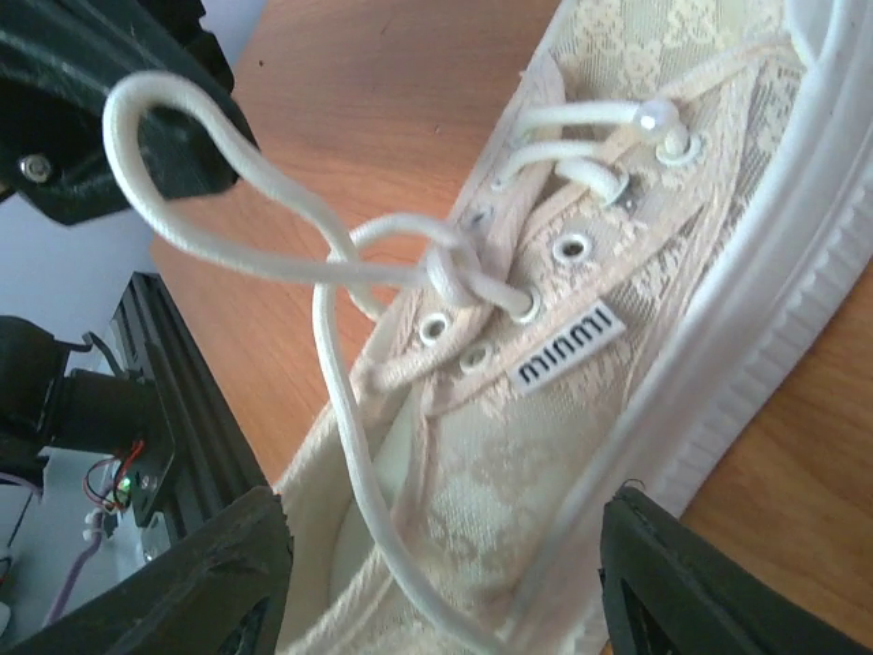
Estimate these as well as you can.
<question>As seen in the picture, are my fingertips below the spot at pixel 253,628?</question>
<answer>No.</answer>
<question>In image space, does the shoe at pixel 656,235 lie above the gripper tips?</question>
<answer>Yes.</answer>
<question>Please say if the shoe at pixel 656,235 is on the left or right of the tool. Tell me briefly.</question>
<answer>That's right.</answer>
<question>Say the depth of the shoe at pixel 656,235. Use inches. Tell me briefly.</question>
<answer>4.3 inches from the camera.</answer>
